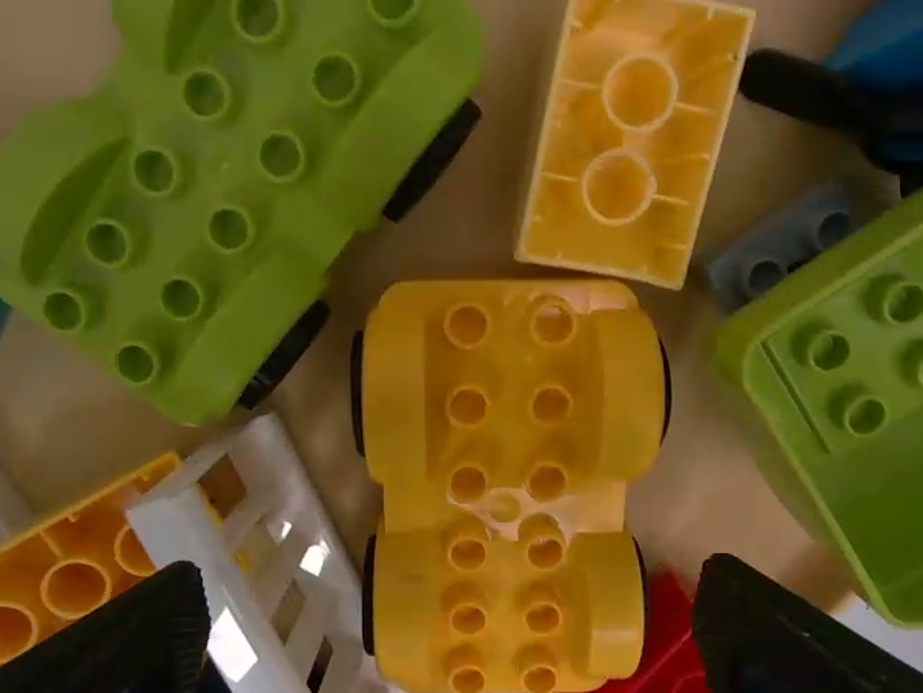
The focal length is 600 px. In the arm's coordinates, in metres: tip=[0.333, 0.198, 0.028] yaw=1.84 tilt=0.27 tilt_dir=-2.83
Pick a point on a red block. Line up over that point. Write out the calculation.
Red block: pixel (653, 684)
Spot straight below the gripper: (453, 515)
Gap right in the picture ~ 0.046 m
Gap up in the picture ~ -0.046 m
Picture right, in the arm's axes = (cos(yaw), sin(yaw)) = (cos(1.84), sin(1.84)) = (-0.266, 0.964)
Picture up, in the arm's axes = (-sin(yaw), cos(yaw)) = (-0.964, -0.266)
Move = gap right * picture right + gap up * picture up = 0.046 * (-0.266, 0.964) + (-0.046) * (-0.964, -0.266) = (0.032, 0.057) m
Goal = tip + move = (0.333, 0.198) + (0.032, 0.057) = (0.365, 0.255) m
Distance to move = sqrt(0.032**2 + 0.057**2) = 0.065 m
Lined up before the move (within 0.02 m)? 0.065 >= 0.02, so no
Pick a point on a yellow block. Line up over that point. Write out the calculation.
Yellow block: pixel (636, 139)
Spot straight below the gripper: (453, 515)
Gap right in the picture ~ 0.035 m
Gap up in the picture ~ 0.073 m
Picture right, in the arm's axes = (cos(yaw), sin(yaw)) = (cos(1.84), sin(1.84)) = (-0.266, 0.964)
Picture up, in the arm's axes = (-sin(yaw), cos(yaw)) = (-0.964, -0.266)
Move = gap right * picture right + gap up * picture up = 0.035 * (-0.266, 0.964) + 0.073 * (-0.964, -0.266) = (-0.080, 0.014) m
Goal = tip + move = (0.333, 0.198) + (-0.080, 0.014) = (0.253, 0.212) m
Distance to move = sqrt((-0.080)**2 + 0.014**2) = 0.081 m
Lined up before the move (within 0.02 m)? 0.081 >= 0.02, so no
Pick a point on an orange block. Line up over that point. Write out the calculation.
Orange block: pixel (60, 592)
Spot straight below the gripper: (453, 515)
Gap right in the picture ~ -0.084 m
Gap up in the picture ~ -0.017 m
Picture right, in the arm's axes = (cos(yaw), sin(yaw)) = (cos(1.84), sin(1.84)) = (-0.266, 0.964)
Picture up, in the arm's axes = (-sin(yaw), cos(yaw)) = (-0.964, -0.266)
Move = gap right * picture right + gap up * picture up = -0.084 * (-0.266, 0.964) + (-0.017) * (-0.964, -0.266) = (0.039, -0.076) m
Goal = tip + move = (0.333, 0.198) + (0.039, -0.076) = (0.372, 0.122) m
Distance to move = sqrt(0.039**2 + (-0.076)**2) = 0.085 m
Lined up before the move (within 0.02 m)? 0.085 >= 0.02, so no
